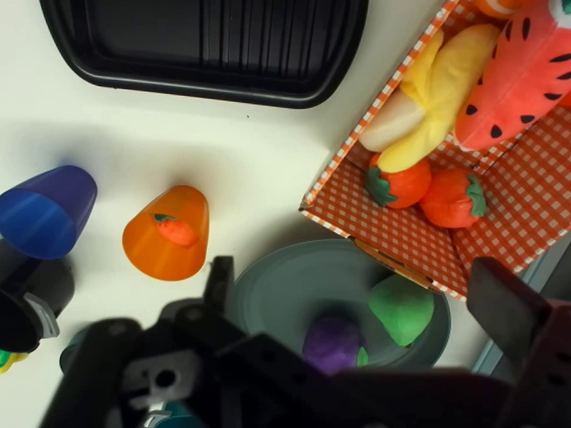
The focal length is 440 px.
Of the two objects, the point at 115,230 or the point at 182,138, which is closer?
the point at 182,138

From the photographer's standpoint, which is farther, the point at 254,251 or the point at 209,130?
the point at 254,251

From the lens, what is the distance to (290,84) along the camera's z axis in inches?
14.80

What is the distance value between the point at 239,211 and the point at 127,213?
125 mm

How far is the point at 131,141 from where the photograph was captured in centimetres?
42.5

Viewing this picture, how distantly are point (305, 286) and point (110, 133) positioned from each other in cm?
26.4

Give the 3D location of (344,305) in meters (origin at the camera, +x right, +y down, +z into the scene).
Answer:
(0.068, 0.107, 0.511)

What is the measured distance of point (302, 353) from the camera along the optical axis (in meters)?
0.506

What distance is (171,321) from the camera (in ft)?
0.371

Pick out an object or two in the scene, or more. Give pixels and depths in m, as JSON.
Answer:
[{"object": "green pear", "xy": [403, 308], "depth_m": 0.434}, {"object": "purple toy", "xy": [331, 345], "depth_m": 0.469}, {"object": "grey plate", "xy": [273, 285], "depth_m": 0.499}, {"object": "watermelon", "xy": [533, 74], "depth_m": 0.262}, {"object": "small red fruit", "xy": [177, 232], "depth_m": 0.419}, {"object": "orange cup", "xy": [162, 261], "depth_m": 0.426}]

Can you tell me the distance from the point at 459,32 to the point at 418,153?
3.97 inches

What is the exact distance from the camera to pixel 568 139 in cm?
35.3

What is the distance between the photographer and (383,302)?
1.470 ft

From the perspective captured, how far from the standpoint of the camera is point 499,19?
336mm

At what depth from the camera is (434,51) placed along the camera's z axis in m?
0.324

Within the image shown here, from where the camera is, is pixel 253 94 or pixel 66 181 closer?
pixel 253 94

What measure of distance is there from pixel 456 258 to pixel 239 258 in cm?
22.5

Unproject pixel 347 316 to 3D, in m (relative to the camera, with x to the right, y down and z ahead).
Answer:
(0.073, 0.121, 0.518)
